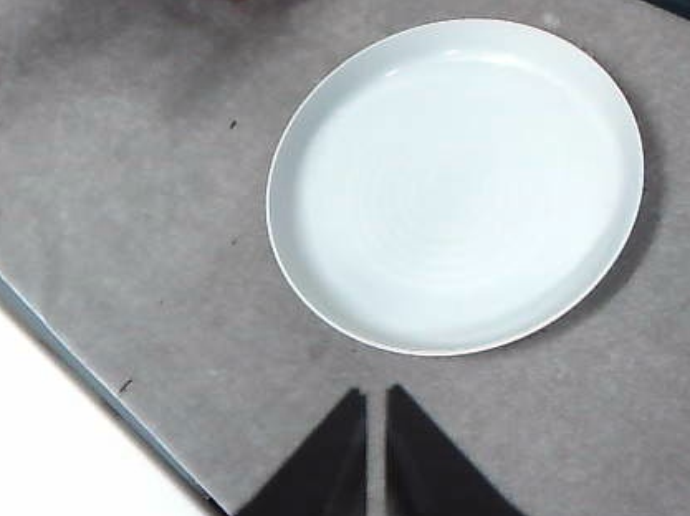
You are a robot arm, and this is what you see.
Determine whether the white plate is wider than 43cm.

no

